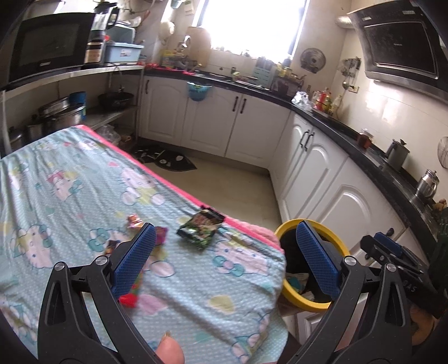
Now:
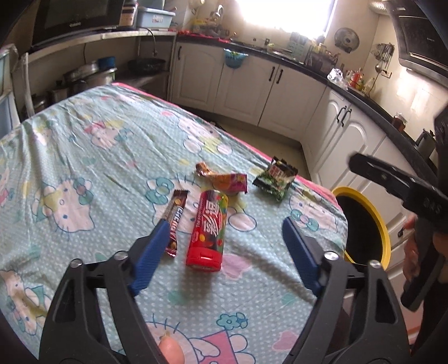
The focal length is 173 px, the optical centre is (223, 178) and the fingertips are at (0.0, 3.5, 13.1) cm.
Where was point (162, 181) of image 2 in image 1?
[101, 231]
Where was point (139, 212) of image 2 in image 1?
[83, 257]
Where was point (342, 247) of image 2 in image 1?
[272, 290]
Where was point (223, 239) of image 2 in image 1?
[140, 283]
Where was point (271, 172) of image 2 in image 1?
[196, 221]
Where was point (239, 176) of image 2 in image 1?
[158, 230]
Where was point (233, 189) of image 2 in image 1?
[156, 240]
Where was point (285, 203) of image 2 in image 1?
[208, 250]
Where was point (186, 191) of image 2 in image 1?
[117, 241]
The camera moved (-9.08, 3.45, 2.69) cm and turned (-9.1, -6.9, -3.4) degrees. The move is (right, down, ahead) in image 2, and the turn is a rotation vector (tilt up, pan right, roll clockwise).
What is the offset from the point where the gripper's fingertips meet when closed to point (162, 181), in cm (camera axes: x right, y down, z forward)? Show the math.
Match in image 1: (101, 231)
Lens distortion: too large to triangulate
Estimated depth ~ 22.4 cm
Right of the camera ~ -8.3 cm
Down from the camera ~ 0.4 cm
From the fingertips = (right, down, depth) - fingertips = (-8.3, 0.4, 22.4) - (0.0, 3.5, 13.1) = (-8.3, -3.1, 9.3) cm
Between the fingers? no
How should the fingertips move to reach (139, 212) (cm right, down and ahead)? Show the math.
Match in image 1: (83, 257)
Lens distortion: too large to triangulate
Estimated depth ~ 18.4 cm
Right of the camera ~ -10.0 cm
Down from the camera ~ 4.0 cm
From the fingertips = (right, down, depth) - fingertips = (-10.0, 4.0, 18.4) - (0.0, 3.5, 13.1) = (-10.0, 0.5, 5.3) cm
Between the fingers? no
